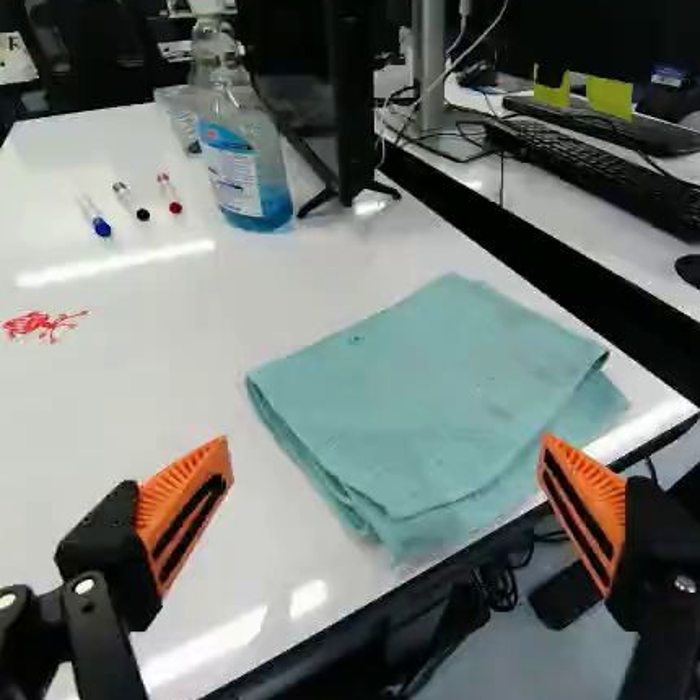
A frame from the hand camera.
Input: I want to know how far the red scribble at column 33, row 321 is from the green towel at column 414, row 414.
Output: 38.4 cm
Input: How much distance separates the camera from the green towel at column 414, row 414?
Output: 27.6 cm
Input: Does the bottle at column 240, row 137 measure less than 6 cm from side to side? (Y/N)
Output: N
